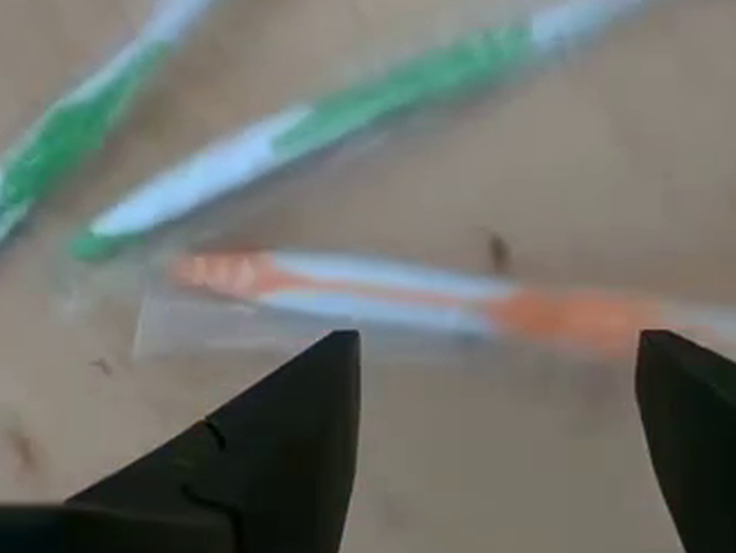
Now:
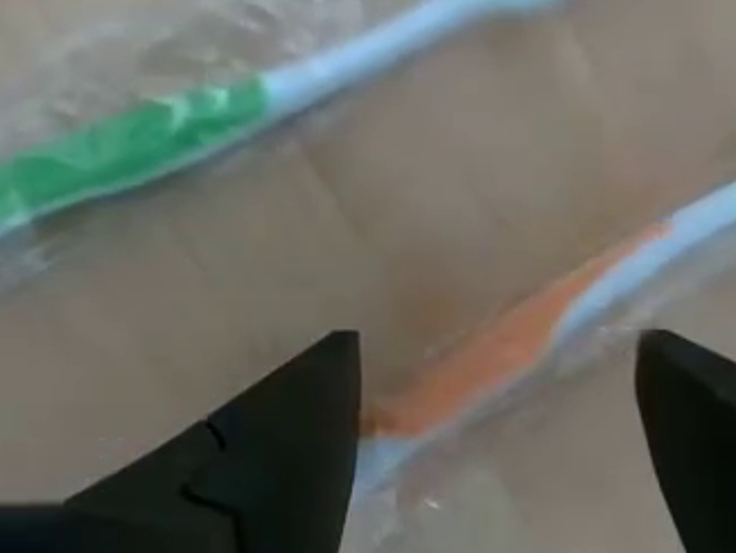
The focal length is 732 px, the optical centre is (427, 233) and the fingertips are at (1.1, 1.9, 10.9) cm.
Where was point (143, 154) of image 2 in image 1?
[448, 75]
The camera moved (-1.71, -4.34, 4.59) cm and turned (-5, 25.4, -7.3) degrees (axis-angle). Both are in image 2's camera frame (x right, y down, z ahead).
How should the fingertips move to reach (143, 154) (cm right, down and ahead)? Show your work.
Match in image 1: (448, 75)
Lens distortion: small
With the camera's turn undone = (448, 75) rotated by (5, -25.4, 7.3) degrees = (130, -29)
Parallax in y = -29 - 154 = -183 px
Pixels from centre = -29 - 233 = -262 px
Depth = (focal length * move down - pixels from centre * move ahead) / parallax = (732 * (-4.34) - (-262) * 4.59) / (-183) = (-3176.88 - (-1202.58)) / (-183) = -1974.3 / (-183) = 10.8 cm
Right of the camera = (x - centre x) * depth / focal length = (143 - 427) * 10.8 / 732 = -4.2 cm
Down from the camera = (y - centre y) * depth / focal length = (154 - 233) * 10.8 / 732 = -1.2 cm
From the fingertips = (right, down, depth) - fingertips = (-4.2, -1.2, 10.8) - (1.1, 1.9, 10.9) = (-5.3, -3.1, -0.1) cm
If I closed now, would that point be between the fingertips? no
